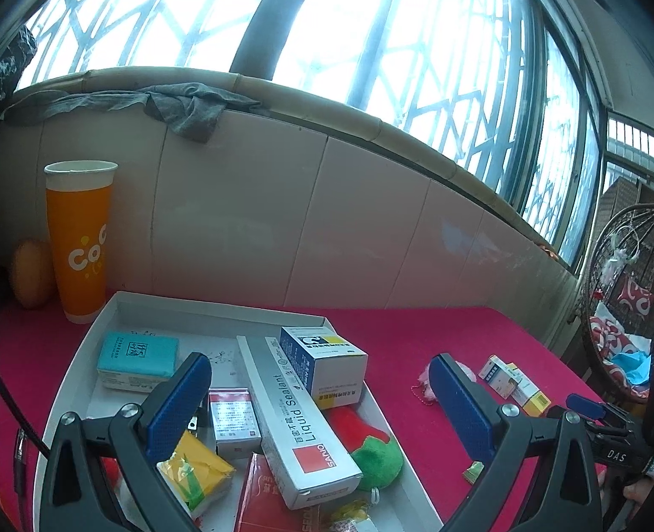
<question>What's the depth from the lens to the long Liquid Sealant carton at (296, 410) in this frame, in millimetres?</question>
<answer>Roughly 161 mm.</answer>
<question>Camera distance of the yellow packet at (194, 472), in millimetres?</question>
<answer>Roughly 103 mm.</answer>
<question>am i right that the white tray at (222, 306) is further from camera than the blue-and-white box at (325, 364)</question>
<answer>Yep.</answer>
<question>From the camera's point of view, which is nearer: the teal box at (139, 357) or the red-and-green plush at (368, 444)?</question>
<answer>The red-and-green plush.</answer>
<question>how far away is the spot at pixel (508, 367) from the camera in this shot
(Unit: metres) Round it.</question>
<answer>Roughly 0.31 m.</answer>
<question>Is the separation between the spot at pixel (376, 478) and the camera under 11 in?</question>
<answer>Yep.</answer>
